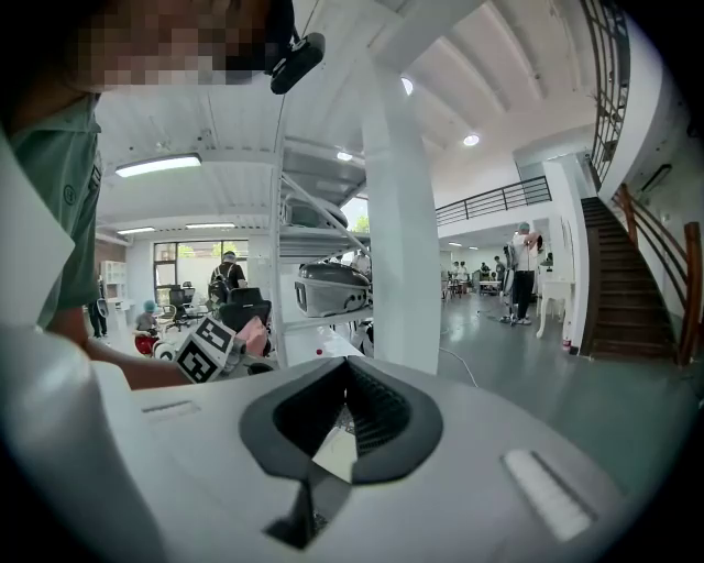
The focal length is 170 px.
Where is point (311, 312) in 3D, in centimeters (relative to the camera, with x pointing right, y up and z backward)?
(-18.7, -17.1, -79.8)

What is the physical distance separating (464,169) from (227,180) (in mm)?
7356

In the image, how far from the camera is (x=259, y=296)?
1635mm

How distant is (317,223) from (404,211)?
0.46 metres

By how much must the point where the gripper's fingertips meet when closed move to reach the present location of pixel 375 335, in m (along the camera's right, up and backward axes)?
(0.133, -0.233, -0.684)

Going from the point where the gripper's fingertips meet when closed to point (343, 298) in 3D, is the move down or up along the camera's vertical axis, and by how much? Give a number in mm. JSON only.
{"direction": "down", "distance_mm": 53}

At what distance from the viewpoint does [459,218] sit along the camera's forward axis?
5.67 metres

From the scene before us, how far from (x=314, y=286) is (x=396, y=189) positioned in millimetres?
570

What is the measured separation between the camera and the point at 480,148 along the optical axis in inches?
161.20

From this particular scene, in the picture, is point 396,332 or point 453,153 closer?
point 396,332

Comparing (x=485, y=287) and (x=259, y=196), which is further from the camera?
(x=485, y=287)

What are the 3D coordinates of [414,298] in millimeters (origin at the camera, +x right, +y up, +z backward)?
(258, -83, -642)

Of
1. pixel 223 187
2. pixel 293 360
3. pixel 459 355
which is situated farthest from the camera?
pixel 223 187

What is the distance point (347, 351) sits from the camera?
1.28 m

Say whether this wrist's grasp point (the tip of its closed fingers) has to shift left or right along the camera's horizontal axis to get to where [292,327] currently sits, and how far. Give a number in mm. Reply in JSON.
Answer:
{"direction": "left", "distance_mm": 247}

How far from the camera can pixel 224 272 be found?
6.650ft

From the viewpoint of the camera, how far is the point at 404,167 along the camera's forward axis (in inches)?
25.14

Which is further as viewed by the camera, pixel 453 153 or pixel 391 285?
pixel 453 153

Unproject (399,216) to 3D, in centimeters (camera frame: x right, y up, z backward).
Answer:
(19.5, 24.3, -61.5)

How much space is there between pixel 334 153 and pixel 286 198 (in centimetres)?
36.5

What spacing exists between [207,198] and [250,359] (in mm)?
4128

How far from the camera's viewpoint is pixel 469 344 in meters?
1.73

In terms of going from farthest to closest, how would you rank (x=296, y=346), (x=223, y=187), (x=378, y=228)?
(x=223, y=187) → (x=296, y=346) → (x=378, y=228)

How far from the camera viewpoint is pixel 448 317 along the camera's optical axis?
2.97 meters

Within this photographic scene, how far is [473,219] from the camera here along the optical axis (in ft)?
16.74

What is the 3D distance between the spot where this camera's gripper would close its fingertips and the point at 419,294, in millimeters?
623

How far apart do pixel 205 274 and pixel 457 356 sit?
6858mm
